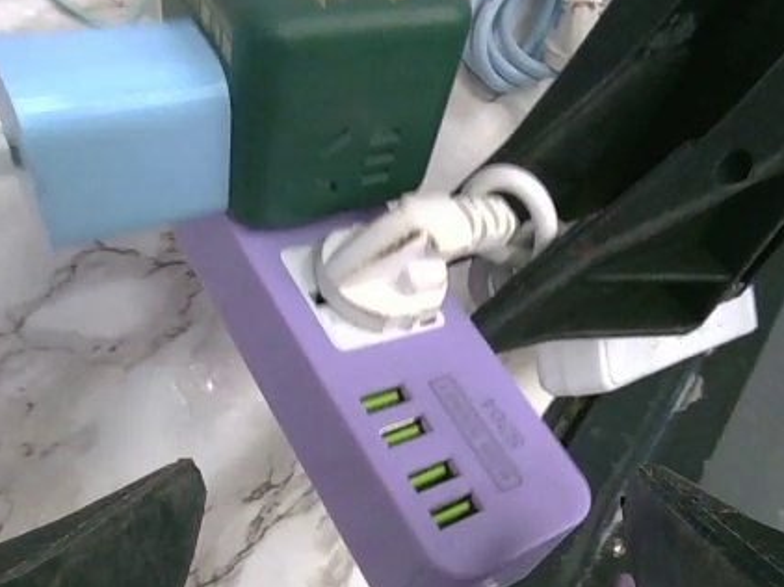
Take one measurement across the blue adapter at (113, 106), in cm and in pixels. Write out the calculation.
Physical size ~ 4.0 cm
Edges: (96, 30), (141, 229)
Size in the image = sqrt((141 - 96)**2 + (229 - 30)**2) = 204 px
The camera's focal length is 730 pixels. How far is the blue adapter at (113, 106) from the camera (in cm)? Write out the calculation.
Depth = focal length * physical size / size in the image = 730 * 4.0 / 204 = 14.3 cm
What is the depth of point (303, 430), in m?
0.17
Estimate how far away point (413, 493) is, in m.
0.15
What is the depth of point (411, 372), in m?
0.17
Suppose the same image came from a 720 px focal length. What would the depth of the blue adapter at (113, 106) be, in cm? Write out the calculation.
Depth = focal length * physical size / size in the image = 720 * 4.0 / 204 = 14.1 cm
